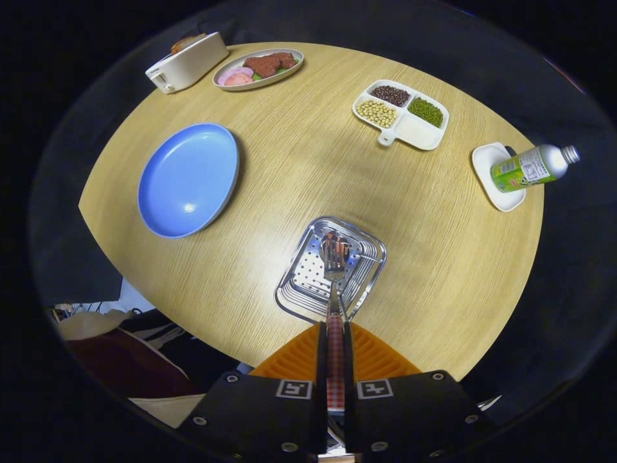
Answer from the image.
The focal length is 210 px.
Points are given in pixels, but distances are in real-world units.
Input: Next, the distance between the spot at column 402, row 331 and the spot at column 187, row 283.
Output: around 13.2in
Input: How far into the scene is the spot at column 187, row 283, counting from the camera?
Output: around 11.1in
Input: Give me the depth of the spot at column 276, row 89.
Output: around 11.9in
